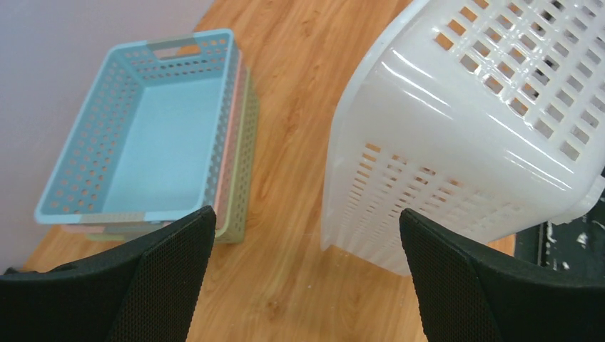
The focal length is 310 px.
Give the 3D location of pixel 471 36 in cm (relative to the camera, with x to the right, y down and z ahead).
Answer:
(7.0, -5.9, 13.1)

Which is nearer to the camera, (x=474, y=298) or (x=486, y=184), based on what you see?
(x=474, y=298)

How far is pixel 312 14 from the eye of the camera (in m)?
0.68

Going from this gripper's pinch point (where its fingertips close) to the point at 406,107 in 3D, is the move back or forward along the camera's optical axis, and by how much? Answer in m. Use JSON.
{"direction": "back", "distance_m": 0.020}

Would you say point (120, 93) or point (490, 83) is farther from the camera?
point (120, 93)

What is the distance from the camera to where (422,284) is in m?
0.12

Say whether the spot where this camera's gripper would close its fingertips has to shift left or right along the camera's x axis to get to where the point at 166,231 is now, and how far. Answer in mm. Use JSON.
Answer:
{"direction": "left", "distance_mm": 49}

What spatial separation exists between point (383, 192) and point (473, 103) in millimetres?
81

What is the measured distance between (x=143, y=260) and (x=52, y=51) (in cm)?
57.2

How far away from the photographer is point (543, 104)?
0.427 feet

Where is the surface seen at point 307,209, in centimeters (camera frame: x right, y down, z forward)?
(-0.1, 5.4, 46.7)

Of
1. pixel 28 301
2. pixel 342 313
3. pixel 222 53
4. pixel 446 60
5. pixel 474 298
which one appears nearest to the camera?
pixel 28 301

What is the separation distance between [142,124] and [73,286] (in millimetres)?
511

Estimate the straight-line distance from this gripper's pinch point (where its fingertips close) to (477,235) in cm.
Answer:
11.3

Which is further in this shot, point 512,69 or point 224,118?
point 224,118

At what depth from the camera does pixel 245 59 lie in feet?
2.12

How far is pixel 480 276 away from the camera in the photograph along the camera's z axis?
80 millimetres

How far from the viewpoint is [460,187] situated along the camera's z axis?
0.494 ft

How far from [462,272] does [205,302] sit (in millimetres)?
418

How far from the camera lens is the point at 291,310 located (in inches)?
15.99

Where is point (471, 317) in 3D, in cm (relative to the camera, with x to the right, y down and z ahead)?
(4.5, 4.0, 8.4)

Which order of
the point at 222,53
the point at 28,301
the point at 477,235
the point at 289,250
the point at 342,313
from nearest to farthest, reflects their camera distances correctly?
the point at 28,301 → the point at 477,235 → the point at 342,313 → the point at 289,250 → the point at 222,53

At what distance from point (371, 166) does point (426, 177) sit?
3.0cm

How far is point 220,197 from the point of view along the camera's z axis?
36.8 centimetres

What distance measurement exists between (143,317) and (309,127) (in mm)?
470

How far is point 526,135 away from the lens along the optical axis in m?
0.13

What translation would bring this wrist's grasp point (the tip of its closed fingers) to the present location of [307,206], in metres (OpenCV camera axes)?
(0.000, 0.031, 0.321)
